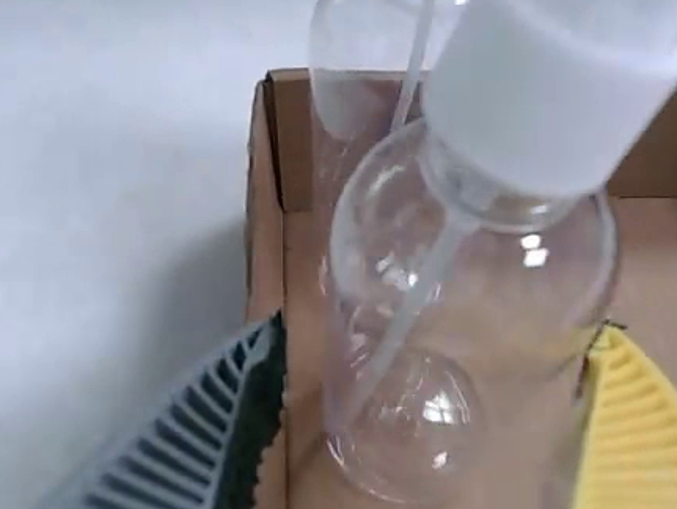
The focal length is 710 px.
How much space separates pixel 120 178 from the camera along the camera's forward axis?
263mm

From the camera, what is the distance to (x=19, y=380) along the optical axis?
21.6 cm

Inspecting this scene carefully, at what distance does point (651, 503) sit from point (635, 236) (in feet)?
0.596

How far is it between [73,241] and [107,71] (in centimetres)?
8.7

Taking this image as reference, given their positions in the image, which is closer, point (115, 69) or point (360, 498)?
point (360, 498)

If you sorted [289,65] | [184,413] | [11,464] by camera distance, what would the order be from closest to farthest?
1. [184,413]
2. [11,464]
3. [289,65]

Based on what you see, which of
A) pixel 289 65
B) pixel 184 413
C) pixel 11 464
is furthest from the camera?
pixel 289 65

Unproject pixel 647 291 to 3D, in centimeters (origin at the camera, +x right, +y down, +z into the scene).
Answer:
(10.9, 1.3, 25.0)

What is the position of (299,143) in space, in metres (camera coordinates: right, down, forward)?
(-0.013, -0.036, 0.227)

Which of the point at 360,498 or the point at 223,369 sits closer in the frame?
the point at 223,369

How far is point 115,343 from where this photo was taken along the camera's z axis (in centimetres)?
22.5

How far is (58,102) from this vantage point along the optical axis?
0.933 ft

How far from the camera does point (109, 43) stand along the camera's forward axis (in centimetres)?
30.5

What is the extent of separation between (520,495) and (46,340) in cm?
15.2

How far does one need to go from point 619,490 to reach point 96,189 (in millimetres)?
212

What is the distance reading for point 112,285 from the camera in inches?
9.30

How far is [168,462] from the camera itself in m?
0.096

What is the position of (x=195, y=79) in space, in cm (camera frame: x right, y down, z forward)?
(-5.9, -7.2, 29.1)

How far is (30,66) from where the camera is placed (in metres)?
0.295

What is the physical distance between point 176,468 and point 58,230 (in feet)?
0.570

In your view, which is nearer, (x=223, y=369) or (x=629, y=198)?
(x=223, y=369)

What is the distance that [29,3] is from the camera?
31.8cm

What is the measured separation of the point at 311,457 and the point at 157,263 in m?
0.083
